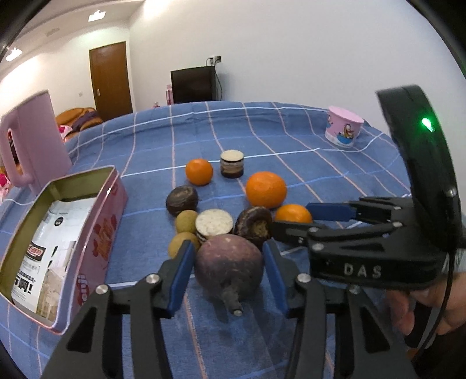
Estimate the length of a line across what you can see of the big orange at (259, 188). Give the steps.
Physical span ~ 4.6 cm
Endpoints: (245, 186), (286, 193)
Span in the image = sqrt((286 - 245)**2 + (193 - 186)**2) = 42 px
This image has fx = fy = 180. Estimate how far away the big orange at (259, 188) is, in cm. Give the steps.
Distance from the camera = focal length * physical span / span in the image = 180 * 4.6 / 42 = 19.7 cm
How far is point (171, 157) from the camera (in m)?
0.299
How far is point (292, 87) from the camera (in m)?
1.016
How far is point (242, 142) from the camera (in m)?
0.343
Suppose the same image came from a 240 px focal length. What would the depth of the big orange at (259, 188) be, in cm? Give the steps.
Distance from the camera = focal length * physical span / span in the image = 240 * 4.6 / 42 = 26.3 cm
